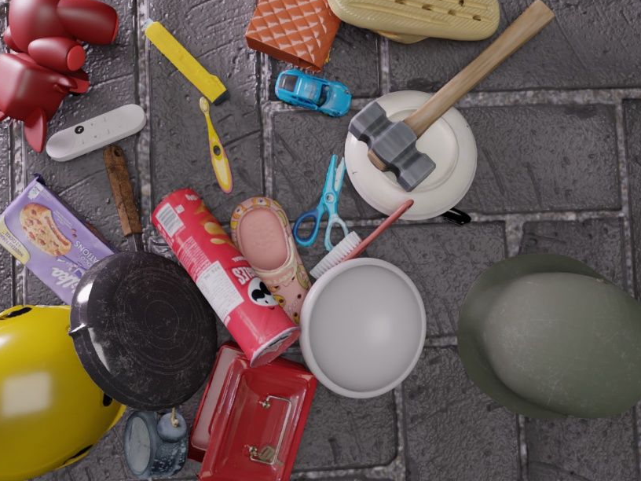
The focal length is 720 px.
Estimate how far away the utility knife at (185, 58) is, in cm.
97.7
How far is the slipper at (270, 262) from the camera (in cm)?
93.6
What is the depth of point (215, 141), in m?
0.964
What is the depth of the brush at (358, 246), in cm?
95.0
